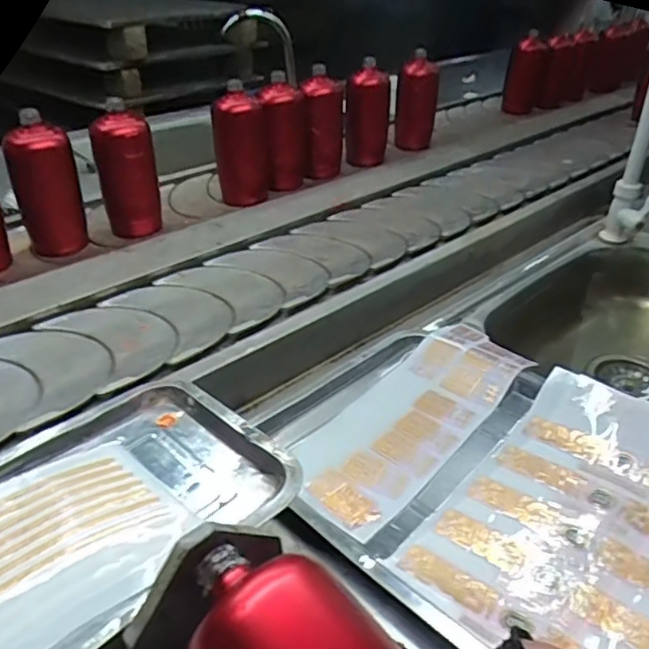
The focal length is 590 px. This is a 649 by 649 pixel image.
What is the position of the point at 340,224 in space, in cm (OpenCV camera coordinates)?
(2.4, -15.5, 92.2)

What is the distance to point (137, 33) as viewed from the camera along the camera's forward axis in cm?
165.3

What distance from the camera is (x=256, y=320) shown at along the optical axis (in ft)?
2.217

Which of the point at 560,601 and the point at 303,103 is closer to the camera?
the point at 560,601

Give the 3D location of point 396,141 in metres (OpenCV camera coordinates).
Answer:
(0.160, -0.406, 1.317)

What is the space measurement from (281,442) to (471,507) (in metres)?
0.178

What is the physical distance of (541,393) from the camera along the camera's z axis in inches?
22.81

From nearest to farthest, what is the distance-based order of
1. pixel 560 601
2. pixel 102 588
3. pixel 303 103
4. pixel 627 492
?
pixel 102 588
pixel 560 601
pixel 627 492
pixel 303 103

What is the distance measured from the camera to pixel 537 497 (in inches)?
19.32

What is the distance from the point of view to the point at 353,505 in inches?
18.96

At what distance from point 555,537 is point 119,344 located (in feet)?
1.547

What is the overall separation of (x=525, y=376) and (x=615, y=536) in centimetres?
19.0

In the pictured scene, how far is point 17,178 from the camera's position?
0.807m

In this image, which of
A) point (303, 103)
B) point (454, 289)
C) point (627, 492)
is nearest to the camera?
point (627, 492)

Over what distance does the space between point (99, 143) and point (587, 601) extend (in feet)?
2.639

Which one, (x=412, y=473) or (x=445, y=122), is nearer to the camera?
(x=412, y=473)

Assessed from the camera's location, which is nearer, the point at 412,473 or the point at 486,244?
the point at 412,473

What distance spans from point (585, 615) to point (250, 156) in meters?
0.812

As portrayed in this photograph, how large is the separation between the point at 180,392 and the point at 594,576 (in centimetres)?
35.8

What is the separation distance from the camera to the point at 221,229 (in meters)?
0.886

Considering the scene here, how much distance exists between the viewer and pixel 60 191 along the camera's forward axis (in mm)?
831

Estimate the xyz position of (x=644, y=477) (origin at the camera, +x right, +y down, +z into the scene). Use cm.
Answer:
(26.8, 12.8, 49.6)

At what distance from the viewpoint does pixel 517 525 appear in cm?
46.7
